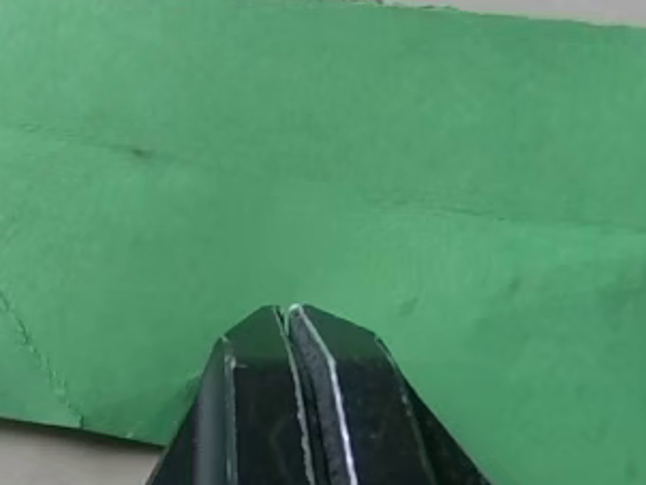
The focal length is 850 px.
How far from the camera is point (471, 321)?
0.336 ft

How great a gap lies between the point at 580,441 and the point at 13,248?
7.1 cm

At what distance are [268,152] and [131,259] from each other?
2.4cm

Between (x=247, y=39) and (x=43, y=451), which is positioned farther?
(x=247, y=39)

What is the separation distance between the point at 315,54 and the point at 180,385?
0.054m

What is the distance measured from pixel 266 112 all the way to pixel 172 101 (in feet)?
0.042

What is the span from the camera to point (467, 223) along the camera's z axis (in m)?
0.110

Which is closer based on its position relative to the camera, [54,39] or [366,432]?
[366,432]

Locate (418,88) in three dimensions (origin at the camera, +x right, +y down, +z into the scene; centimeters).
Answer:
(1.3, -2.2, 12.2)

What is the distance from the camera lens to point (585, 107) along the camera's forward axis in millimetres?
127

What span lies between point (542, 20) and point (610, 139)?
2.4cm

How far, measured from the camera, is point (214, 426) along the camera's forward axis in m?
0.068

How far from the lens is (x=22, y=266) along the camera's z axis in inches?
3.94

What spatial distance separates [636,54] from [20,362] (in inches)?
3.94

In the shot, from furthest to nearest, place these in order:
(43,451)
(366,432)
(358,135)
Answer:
(358,135)
(43,451)
(366,432)

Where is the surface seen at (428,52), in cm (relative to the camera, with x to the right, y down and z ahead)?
(1.5, -2.8, 12.7)

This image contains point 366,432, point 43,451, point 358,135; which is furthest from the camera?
point 358,135

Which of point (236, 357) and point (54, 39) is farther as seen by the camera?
point (54, 39)

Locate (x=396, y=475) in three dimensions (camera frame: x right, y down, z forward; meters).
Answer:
(0.006, 0.018, 0.065)

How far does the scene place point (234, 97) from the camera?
0.116 m

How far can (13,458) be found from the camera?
3.61 inches

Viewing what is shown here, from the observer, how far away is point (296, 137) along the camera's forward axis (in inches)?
4.50

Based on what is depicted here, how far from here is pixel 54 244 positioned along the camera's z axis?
0.335 ft
